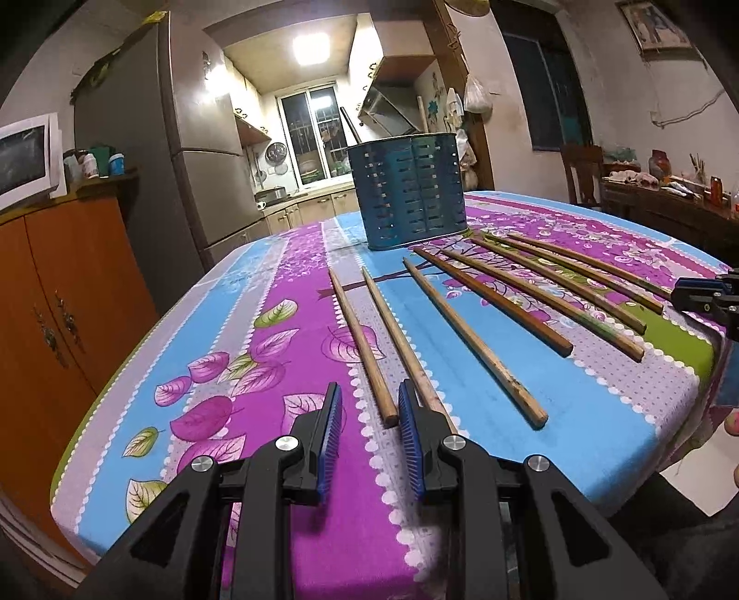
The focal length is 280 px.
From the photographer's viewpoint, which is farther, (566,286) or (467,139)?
(467,139)

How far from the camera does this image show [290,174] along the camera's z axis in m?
3.20

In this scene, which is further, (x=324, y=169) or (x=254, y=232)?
(x=324, y=169)

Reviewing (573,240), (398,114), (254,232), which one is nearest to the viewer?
(573,240)

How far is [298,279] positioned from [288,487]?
29.6cm

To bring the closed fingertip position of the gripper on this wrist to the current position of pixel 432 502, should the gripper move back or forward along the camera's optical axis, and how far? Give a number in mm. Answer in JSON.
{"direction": "back", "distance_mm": 67}

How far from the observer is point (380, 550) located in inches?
2.79

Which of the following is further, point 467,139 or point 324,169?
point 324,169

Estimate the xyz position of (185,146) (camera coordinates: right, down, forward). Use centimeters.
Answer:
(-60.0, -55.4, 66.8)

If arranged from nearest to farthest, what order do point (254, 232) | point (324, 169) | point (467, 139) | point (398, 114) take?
point (254, 232) < point (467, 139) < point (398, 114) < point (324, 169)

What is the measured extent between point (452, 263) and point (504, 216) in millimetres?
240

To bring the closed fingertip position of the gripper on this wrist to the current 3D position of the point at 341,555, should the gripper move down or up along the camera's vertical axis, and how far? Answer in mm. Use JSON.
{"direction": "down", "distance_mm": 47}

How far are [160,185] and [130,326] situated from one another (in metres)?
0.47

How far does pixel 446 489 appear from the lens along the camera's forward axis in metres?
0.06

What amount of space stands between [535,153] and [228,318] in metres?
1.95

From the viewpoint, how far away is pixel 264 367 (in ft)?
0.60

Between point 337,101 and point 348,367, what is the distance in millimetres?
3978

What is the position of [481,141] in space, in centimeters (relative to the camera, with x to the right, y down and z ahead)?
(66.2, -100.9, 134.2)

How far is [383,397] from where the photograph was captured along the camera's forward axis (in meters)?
0.13

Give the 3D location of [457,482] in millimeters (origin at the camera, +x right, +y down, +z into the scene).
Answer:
(24, 44, 63)

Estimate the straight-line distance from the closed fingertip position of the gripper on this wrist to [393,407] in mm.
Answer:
15

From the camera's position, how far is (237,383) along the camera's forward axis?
0.566 ft

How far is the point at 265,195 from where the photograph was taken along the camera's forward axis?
2.75 metres

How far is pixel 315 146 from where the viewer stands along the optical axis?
321.7 centimetres

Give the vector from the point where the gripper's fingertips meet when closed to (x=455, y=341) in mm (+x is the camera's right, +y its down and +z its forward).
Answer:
(52, -18, 34)

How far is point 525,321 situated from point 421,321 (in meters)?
0.07

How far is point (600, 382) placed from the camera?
10.4cm
